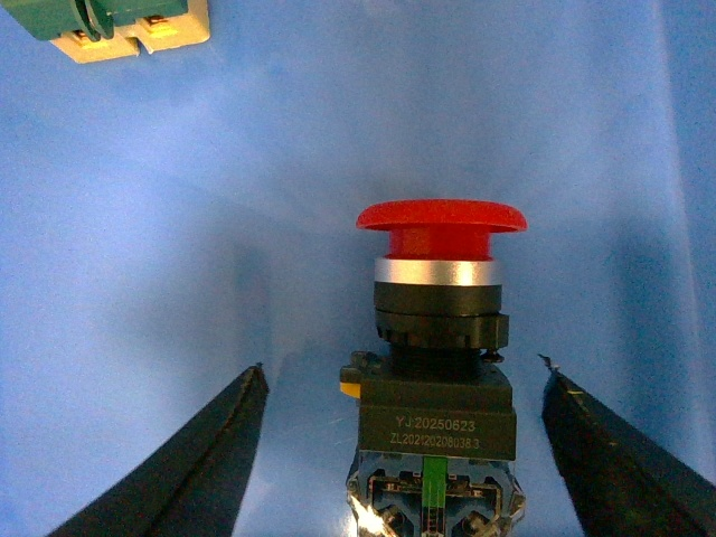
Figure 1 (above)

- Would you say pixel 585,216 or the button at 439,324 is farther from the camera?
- pixel 585,216
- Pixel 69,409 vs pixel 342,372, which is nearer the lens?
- pixel 342,372
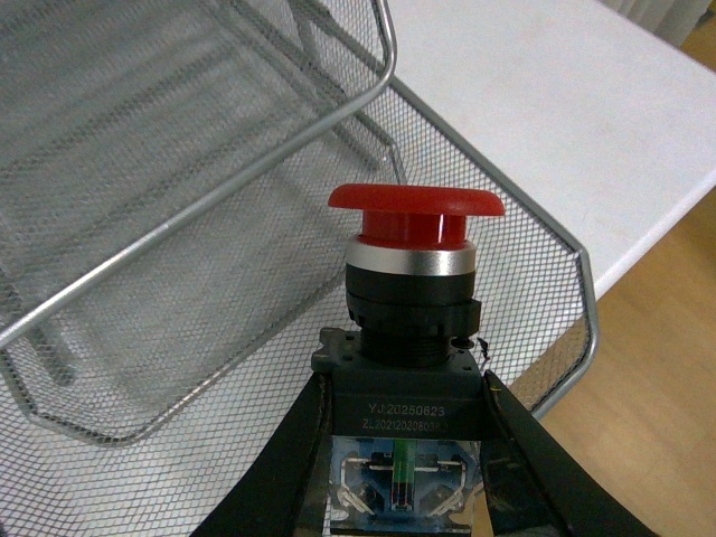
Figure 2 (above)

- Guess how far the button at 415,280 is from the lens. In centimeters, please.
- around 9.0 centimetres
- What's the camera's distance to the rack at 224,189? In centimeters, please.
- around 18.6 centimetres
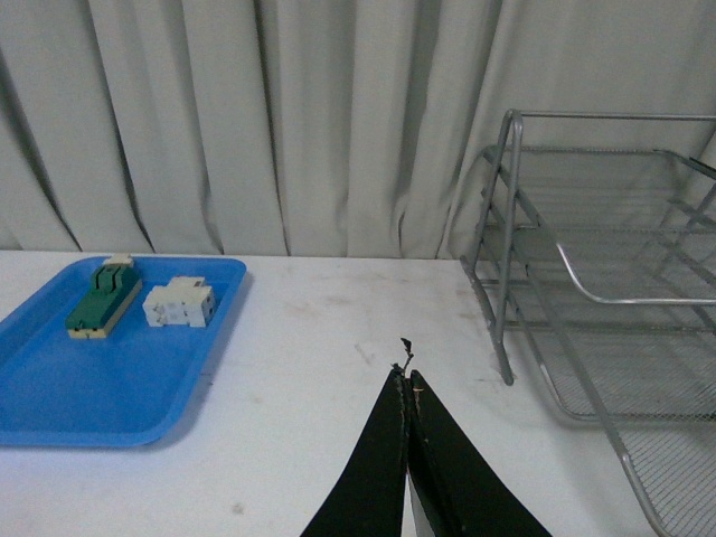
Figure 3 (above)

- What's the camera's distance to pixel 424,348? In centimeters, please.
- around 54.3 centimetres
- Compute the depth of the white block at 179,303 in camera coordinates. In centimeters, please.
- around 58.2 centimetres
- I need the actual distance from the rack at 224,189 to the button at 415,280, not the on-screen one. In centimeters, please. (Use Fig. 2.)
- around 12.3 centimetres
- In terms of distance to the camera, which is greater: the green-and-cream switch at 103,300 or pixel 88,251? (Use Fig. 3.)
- pixel 88,251
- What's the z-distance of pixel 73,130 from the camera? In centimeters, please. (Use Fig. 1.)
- around 13.7 centimetres
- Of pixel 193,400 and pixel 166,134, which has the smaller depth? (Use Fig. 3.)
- pixel 193,400
